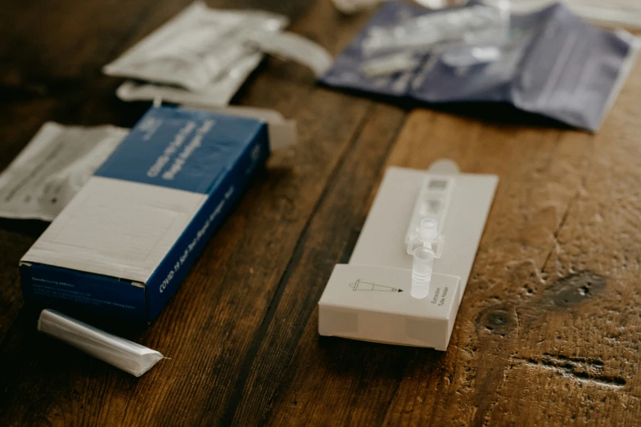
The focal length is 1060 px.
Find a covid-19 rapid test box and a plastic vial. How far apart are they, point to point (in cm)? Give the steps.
Covid-19 rapid test box: pixel (145, 215), depth ≈ 54.5 cm
Plastic vial: pixel (423, 258), depth ≈ 49.6 cm
Offset across the image ≈ 14.0 cm
Depth offset = 54.5 − 49.6 = 4.9 cm
Straight-line distance = √(offset across the image² + depth offset²) = √(14.0² + 4.9²) = 14.8 cm
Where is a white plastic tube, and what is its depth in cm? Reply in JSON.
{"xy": [98, 343], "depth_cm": 50.3}
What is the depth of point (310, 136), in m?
0.659
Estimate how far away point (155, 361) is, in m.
0.500
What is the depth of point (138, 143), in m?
0.600
